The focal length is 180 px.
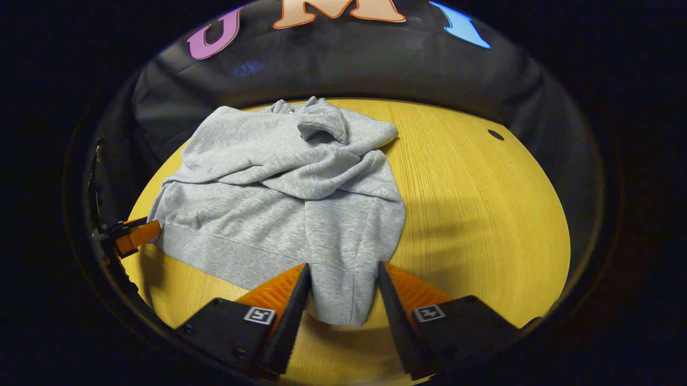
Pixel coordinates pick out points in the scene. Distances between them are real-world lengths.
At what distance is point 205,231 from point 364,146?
23.8 centimetres

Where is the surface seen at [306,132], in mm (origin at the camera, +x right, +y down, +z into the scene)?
(-48, -95, 204)

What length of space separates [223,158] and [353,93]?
1.411 ft

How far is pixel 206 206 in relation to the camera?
18.3 centimetres

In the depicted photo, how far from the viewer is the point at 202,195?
0.209 m

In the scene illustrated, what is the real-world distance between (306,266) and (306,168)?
0.114 meters

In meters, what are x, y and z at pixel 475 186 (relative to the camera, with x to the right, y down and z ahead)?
(0.197, -0.019, 0.203)

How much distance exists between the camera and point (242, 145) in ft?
0.854

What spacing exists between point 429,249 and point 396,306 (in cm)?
9.9

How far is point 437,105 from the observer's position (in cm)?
41.5

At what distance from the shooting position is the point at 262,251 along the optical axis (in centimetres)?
15.5

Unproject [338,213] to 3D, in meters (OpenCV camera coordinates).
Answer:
(-0.006, 0.019, 0.184)

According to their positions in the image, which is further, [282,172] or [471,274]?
[282,172]

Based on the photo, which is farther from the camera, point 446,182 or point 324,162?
point 446,182

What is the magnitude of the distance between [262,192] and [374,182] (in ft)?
0.465

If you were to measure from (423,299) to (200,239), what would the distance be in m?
0.233

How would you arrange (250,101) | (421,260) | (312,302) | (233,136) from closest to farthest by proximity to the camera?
(312,302)
(421,260)
(233,136)
(250,101)

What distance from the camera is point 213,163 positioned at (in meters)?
0.229

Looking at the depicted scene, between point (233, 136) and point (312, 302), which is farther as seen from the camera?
point (233, 136)

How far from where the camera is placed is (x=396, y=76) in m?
0.359

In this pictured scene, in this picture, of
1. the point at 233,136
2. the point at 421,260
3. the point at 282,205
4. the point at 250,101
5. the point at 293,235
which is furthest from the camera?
the point at 250,101

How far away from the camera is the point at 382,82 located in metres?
0.390

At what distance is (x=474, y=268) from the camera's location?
0.432ft
